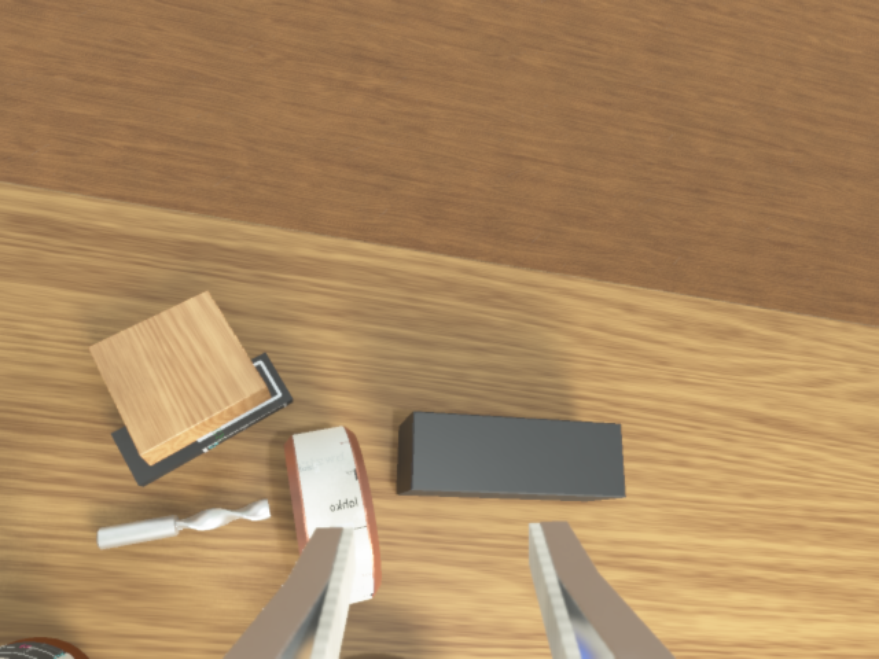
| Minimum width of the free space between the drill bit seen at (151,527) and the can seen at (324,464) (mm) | 13 |
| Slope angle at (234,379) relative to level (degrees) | 16 |
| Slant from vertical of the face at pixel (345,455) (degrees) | 54 |
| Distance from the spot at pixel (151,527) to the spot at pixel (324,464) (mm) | 112 |
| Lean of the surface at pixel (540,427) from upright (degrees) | 89 |
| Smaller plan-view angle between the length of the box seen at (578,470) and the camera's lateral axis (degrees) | 1 |
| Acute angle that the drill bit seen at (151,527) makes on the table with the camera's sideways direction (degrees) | 11 |
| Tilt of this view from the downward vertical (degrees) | 21 |
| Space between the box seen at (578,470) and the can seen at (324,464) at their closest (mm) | 23 |
